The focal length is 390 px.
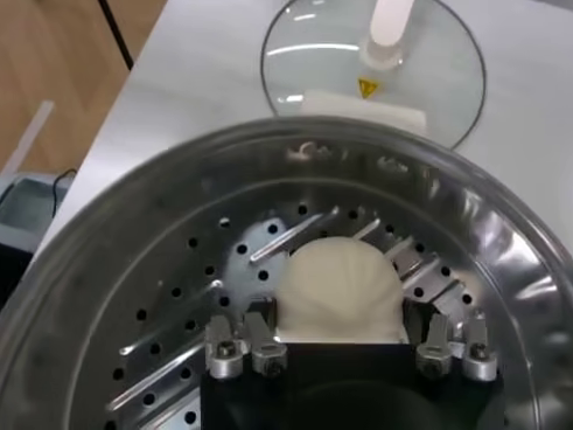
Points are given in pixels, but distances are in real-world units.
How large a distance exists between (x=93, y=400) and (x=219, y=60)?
0.397 meters

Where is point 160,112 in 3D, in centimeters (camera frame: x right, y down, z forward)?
(-14.6, -11.9, 46.8)

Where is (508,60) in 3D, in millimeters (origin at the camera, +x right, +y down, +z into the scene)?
(302, -211, 500)

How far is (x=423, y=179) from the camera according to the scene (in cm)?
23.0

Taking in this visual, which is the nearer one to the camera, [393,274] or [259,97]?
[393,274]

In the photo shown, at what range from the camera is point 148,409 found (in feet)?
0.763

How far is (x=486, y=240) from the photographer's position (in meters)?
0.223

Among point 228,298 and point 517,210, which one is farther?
point 228,298

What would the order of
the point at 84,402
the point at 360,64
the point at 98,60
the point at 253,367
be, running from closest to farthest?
the point at 253,367
the point at 84,402
the point at 360,64
the point at 98,60

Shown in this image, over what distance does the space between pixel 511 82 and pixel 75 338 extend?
1.811 feet

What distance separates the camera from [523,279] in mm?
204

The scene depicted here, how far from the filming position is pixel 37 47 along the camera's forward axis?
1435mm

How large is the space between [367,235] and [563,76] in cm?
44.8

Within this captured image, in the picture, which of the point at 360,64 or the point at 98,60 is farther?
the point at 98,60

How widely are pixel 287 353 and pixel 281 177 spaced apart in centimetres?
13.5

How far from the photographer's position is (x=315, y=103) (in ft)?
0.810

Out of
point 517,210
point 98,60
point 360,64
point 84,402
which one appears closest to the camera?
point 517,210

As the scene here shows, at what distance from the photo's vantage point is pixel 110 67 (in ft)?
4.614

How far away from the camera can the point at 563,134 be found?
468 mm

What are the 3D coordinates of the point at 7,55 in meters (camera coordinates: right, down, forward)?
(-0.955, -0.548, 1.425)

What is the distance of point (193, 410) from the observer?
231mm

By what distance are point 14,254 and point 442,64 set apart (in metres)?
0.879

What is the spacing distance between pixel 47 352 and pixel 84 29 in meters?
1.572
